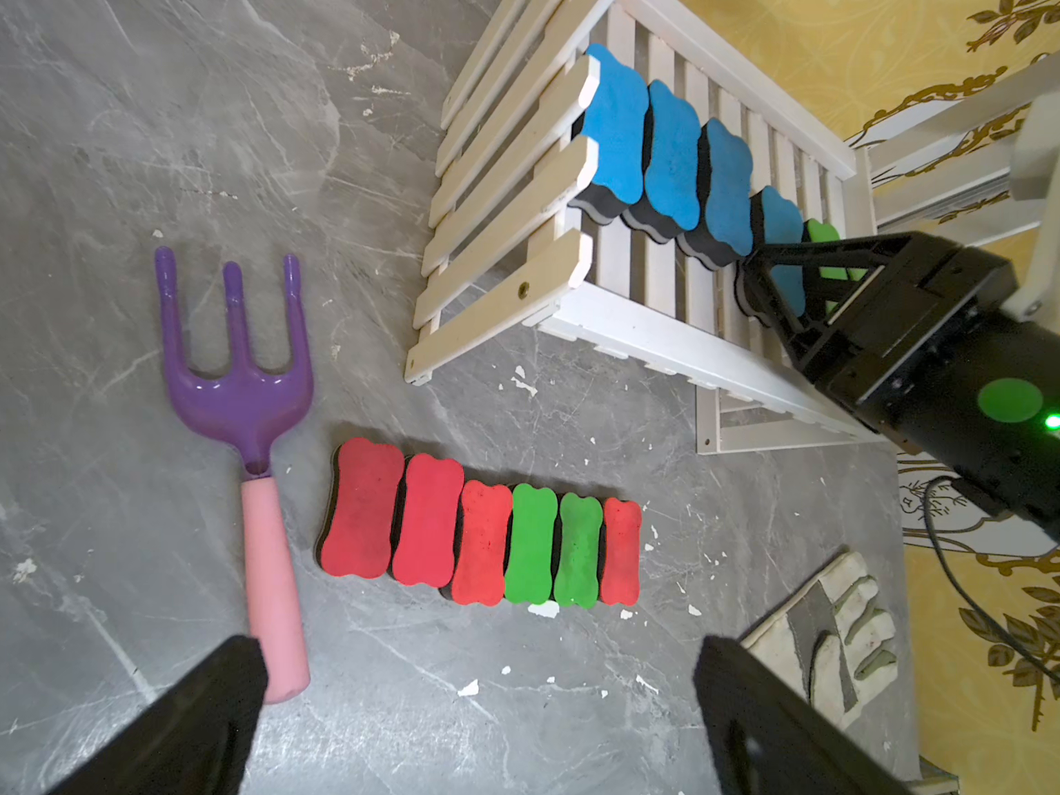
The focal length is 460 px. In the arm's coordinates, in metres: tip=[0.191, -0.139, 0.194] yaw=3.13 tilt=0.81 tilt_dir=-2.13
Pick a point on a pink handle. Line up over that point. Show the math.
Pink handle: at (275, 594)
Going straight down, the gripper lands at: (311, 560)
Gap right in the image ≈ -0.020 m
Gap up in the image ≈ -0.012 m
Image right, in the arm's axes = (cos(yaw), sin(yaw)) = (cos(3.13), sin(3.13)) = (-1.000, 0.012)
Image up, in the arm's axes = (-sin(yaw), cos(yaw)) = (-0.012, -1.000)
Move = gap right * image right + gap up * image up = -0.020 * (-1.000, 0.012) + (-0.012) * (-0.012, -1.000) = (0.020, 0.012) m
Target = tip + move = (0.191, -0.139) + (0.020, 0.012) = (0.211, -0.127) m
Length of the move = sqrt(0.020^2 + 0.012^2) = 0.023 m
Lined up before the move (within 0.02 m)? 0.023 >= 0.02, so no
